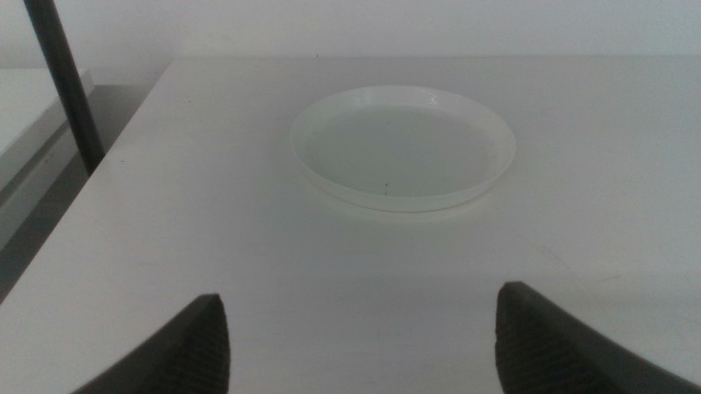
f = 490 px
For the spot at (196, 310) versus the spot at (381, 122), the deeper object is the spot at (381, 122).
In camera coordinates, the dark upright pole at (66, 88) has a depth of 37.9 centimeters.
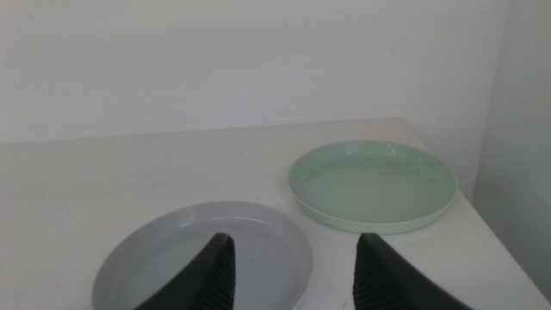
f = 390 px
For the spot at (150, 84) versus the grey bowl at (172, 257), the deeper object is the spot at (150, 84).
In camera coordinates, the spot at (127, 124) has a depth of 63.7 centimeters.
